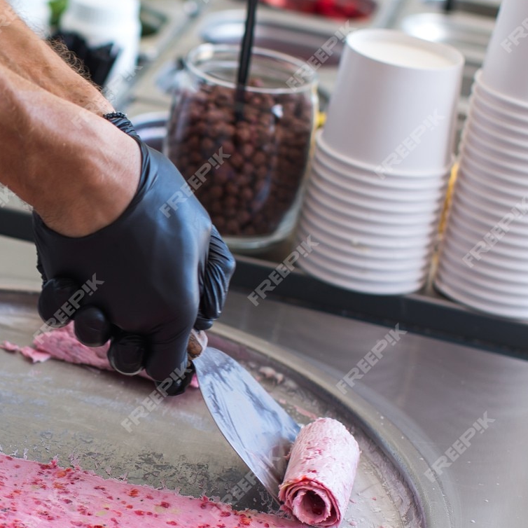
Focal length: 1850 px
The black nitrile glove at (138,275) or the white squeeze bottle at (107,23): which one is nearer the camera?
the black nitrile glove
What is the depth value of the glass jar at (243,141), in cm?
121.0 centimeters
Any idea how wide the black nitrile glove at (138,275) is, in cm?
10.8 centimeters
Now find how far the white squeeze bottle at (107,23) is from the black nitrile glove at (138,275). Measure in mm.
451 millimeters
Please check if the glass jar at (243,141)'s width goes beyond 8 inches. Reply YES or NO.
NO
